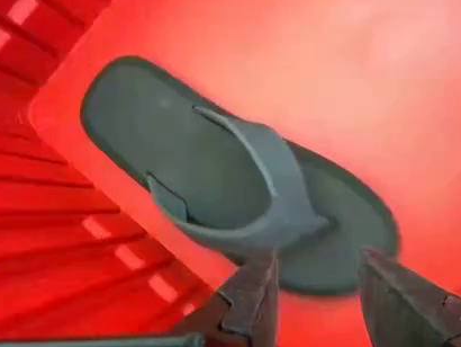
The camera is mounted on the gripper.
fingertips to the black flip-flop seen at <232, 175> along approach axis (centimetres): 17.6
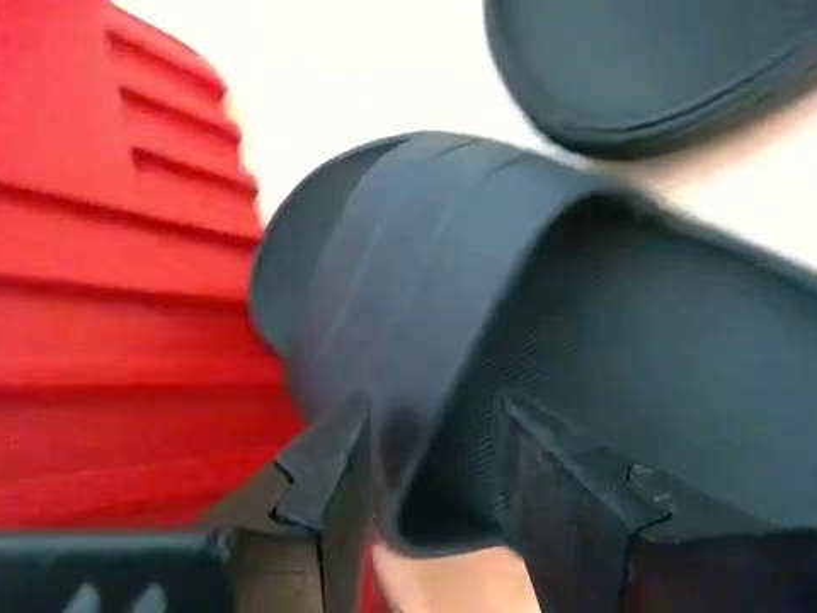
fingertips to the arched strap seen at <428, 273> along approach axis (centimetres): 2.9
